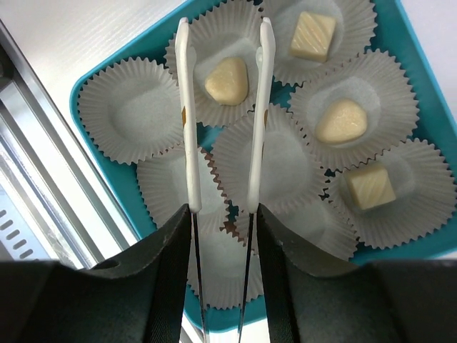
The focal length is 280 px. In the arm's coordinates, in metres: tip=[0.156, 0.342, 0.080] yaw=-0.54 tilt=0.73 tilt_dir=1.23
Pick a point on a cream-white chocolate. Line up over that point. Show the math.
Cream-white chocolate: pixel (226, 83)
Where the gripper would land: (232, 197)
Error right in the image: about -0.006 m
Error up in the image: about 0.073 m
Image right, in the arm's axes = (cos(yaw), sin(yaw)) = (cos(-0.54), sin(-0.54)) = (0.858, -0.514)
Image up, in the arm's axes = (-sin(yaw), cos(yaw)) = (0.514, 0.858)
Move = error right * image right + error up * image up = -0.006 * (0.858, -0.514) + 0.073 * (0.514, 0.858) = (0.032, 0.066) m
New position = tip + move = (0.156, 0.342) + (0.032, 0.066) = (0.188, 0.408) m
Length of the move = sqrt(0.032^2 + 0.066^2) = 0.073 m
Lined up already (within 0.02 m)? 0.073 >= 0.02, so no
